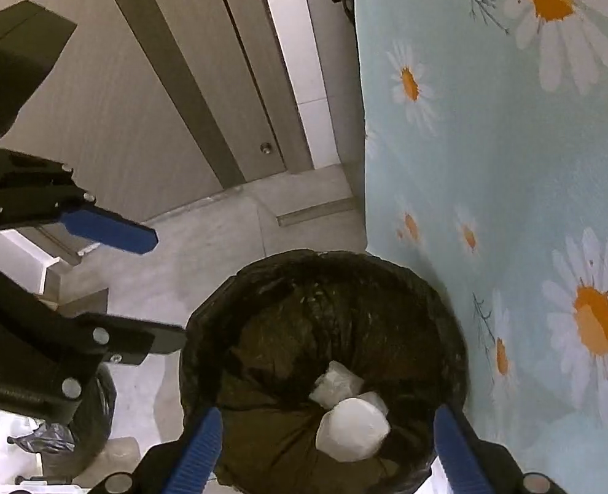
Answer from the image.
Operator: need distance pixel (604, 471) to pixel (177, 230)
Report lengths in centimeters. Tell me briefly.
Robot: Roughly 114.1 cm.
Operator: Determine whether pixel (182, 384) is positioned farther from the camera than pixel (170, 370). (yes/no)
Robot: no
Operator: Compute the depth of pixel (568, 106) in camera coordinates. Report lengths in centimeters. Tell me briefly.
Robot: Roughly 7.9 cm from the viewpoint.
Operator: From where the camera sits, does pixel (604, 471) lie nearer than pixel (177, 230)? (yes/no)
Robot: yes
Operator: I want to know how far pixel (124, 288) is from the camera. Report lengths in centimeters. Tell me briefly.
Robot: Depth: 105.7 cm.
